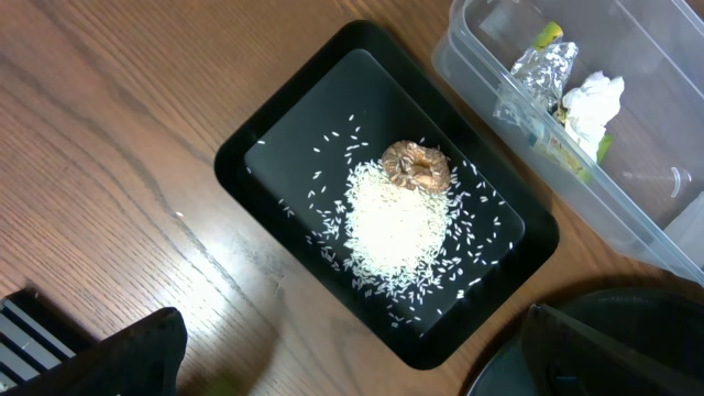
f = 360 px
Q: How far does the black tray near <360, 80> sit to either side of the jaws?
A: Right 0.5 cm
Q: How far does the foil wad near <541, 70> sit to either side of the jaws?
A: Right 16.8 cm
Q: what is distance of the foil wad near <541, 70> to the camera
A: 31.9 cm
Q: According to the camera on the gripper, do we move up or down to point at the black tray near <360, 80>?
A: Up
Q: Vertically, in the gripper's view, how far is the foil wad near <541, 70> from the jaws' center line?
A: Up 3.5 cm
